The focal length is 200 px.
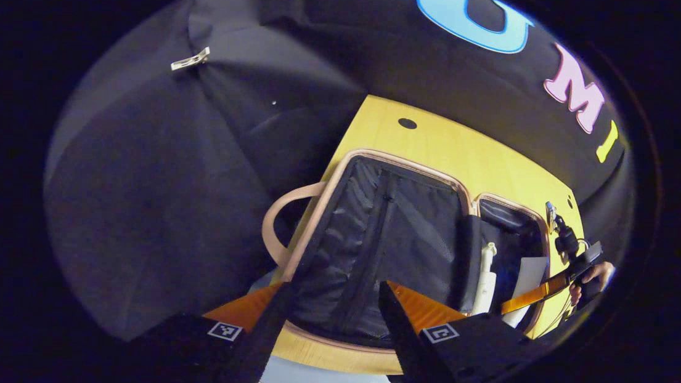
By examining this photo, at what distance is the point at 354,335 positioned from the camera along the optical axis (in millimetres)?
177

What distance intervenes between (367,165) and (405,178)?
7.1 centimetres

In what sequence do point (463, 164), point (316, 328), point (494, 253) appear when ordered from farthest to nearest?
1. point (463, 164)
2. point (494, 253)
3. point (316, 328)

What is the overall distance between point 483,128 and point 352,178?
480 millimetres

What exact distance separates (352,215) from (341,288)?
118 mm

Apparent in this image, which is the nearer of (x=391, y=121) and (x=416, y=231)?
(x=416, y=231)

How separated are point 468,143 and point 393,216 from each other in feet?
1.41

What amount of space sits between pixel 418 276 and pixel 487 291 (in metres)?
0.13

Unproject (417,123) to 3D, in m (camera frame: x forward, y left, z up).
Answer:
(0.526, -0.230, 0.232)

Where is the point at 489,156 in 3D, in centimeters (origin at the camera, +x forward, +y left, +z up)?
(47.9, -46.6, 12.9)

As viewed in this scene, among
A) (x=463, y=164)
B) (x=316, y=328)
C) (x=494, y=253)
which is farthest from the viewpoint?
(x=463, y=164)

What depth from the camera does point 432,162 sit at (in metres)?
0.44

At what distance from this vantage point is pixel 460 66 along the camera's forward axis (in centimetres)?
31.9

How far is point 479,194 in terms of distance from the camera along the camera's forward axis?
0.985ft

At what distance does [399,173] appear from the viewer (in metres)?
0.33

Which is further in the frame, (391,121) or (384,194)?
(391,121)

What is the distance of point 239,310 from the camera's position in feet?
0.27

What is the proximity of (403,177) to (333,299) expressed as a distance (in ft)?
0.81

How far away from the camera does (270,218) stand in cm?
27.6

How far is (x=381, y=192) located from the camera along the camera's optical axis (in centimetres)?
31.1

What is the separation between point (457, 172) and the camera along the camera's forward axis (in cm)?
42.9

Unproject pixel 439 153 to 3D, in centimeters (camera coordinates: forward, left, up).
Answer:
(46.0, -25.7, 11.3)

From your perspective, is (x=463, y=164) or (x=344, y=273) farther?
(x=463, y=164)
